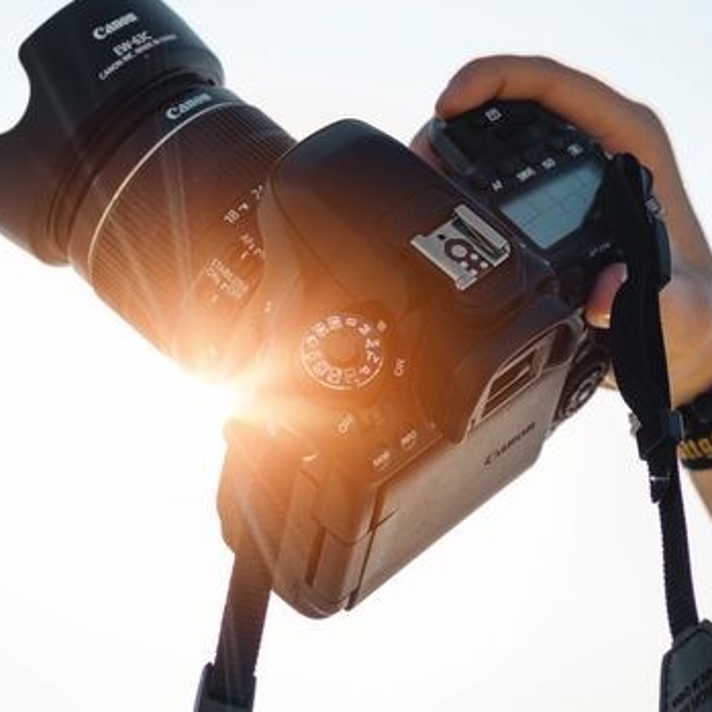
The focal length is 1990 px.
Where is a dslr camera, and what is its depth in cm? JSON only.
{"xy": [323, 282], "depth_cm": 49.2}
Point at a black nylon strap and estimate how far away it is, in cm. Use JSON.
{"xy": [649, 372], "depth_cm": 49.6}
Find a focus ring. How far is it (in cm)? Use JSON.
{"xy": [182, 215], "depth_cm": 57.7}
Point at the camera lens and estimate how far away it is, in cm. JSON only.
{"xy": [137, 174], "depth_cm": 59.4}
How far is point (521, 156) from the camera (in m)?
0.536
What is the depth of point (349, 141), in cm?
50.4
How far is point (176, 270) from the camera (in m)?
0.571
